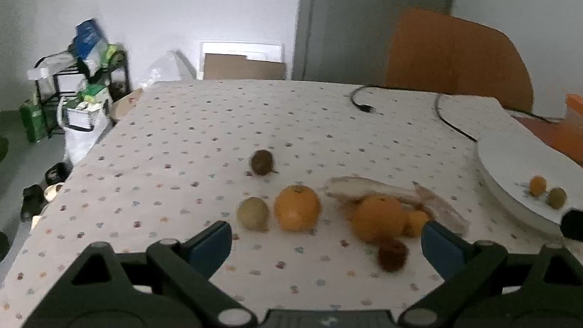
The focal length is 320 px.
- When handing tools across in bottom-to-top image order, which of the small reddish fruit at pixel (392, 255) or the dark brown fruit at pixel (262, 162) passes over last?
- the dark brown fruit
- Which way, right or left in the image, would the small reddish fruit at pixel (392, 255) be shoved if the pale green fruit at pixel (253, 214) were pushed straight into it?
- right
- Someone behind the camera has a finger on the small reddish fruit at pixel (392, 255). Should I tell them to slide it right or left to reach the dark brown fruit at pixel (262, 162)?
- left
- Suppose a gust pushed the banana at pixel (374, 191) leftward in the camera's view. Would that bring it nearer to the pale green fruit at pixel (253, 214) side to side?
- yes
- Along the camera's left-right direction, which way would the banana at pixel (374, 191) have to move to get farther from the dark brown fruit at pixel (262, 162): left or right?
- right
